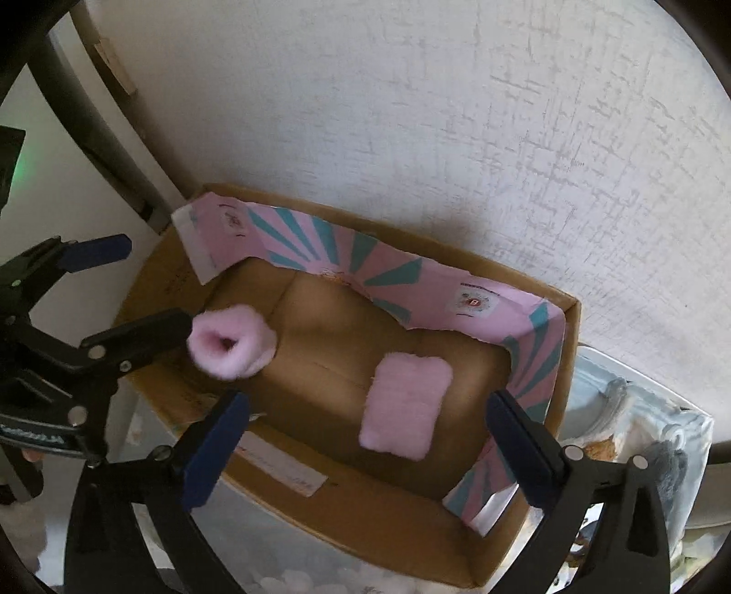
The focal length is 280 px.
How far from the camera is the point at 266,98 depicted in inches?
5.15

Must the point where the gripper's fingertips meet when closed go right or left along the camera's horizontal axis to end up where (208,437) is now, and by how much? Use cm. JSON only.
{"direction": "left", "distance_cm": 5.1}

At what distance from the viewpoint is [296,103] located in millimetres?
128

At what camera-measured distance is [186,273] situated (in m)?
0.24

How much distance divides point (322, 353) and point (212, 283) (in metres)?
0.15

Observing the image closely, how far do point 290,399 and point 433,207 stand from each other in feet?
0.60

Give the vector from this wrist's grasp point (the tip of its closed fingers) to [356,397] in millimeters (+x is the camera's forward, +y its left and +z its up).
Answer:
(88, 9, -38)

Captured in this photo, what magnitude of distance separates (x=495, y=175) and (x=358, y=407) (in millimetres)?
187

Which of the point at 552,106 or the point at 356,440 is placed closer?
the point at 552,106

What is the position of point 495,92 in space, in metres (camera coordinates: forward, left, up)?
(0.080, -0.052, 0.085)

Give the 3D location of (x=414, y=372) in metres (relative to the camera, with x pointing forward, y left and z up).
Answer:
(0.202, -0.035, -0.050)

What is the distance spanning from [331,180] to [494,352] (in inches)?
7.23

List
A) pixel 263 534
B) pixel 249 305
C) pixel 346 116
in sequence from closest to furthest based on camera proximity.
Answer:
pixel 346 116, pixel 263 534, pixel 249 305

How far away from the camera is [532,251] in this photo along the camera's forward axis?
0.14 metres

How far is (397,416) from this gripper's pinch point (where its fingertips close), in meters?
0.08

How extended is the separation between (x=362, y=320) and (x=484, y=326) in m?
0.10

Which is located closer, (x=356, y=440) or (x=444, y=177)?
(x=444, y=177)

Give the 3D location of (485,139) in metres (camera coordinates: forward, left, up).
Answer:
(0.102, -0.053, 0.074)

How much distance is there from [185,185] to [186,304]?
0.14 m

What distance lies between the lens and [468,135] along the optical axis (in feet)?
0.34

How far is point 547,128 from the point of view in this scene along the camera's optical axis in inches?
3.16

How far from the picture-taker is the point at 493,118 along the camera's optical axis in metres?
0.09

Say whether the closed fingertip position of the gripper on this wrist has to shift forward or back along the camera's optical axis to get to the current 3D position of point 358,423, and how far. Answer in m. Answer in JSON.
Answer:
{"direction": "forward", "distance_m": 0.080}

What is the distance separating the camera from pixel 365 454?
0.20m

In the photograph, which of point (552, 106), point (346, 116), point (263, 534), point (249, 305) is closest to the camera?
point (552, 106)

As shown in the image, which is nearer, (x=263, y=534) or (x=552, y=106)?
(x=552, y=106)

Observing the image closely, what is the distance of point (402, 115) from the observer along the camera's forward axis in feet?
0.37
